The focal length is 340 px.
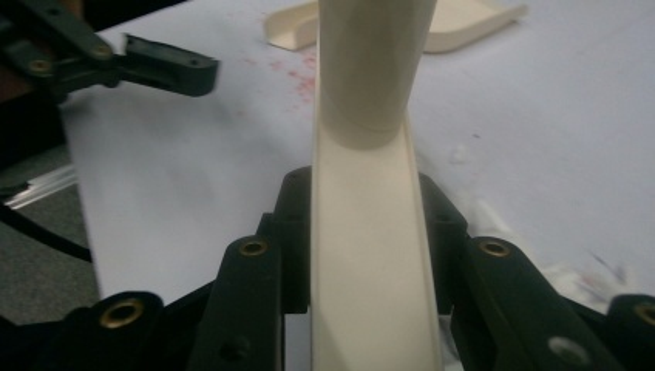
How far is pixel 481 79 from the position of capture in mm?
235

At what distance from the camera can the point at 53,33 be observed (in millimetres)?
136

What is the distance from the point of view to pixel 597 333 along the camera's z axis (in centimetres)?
6.1

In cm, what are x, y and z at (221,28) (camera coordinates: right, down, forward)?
(-9.3, -13.8, 29.5)

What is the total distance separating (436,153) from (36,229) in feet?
1.046

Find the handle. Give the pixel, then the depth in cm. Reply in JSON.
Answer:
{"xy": [374, 62], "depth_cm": 7.3}

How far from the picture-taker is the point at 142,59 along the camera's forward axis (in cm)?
14.8

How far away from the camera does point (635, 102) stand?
0.212 metres

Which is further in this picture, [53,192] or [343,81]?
[53,192]

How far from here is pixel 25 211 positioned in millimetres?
1030

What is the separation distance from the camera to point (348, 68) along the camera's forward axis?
0.251 feet

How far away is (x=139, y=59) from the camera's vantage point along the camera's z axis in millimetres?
148

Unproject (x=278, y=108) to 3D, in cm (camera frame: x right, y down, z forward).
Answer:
(-3.3, -5.2, 23.1)

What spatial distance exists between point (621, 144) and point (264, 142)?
212mm

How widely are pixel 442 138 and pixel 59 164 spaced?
1.346 metres

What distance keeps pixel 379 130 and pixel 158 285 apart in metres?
0.138

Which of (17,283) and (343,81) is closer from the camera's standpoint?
(343,81)

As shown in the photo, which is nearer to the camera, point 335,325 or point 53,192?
point 335,325
